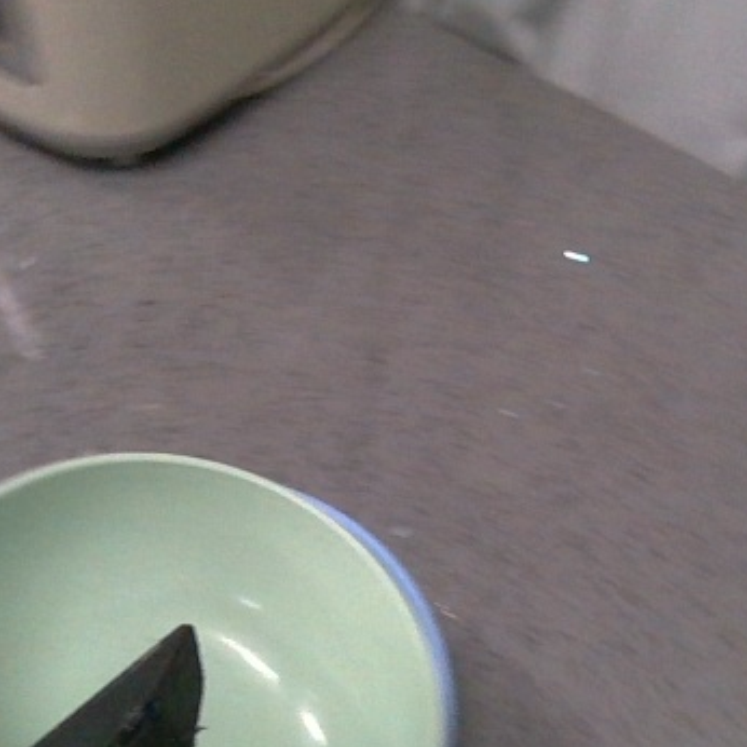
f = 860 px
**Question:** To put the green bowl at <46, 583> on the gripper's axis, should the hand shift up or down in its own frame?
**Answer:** down

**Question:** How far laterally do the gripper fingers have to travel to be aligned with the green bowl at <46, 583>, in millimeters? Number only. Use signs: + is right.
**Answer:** -118

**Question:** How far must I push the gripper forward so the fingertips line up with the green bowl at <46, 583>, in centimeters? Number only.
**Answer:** 11.7

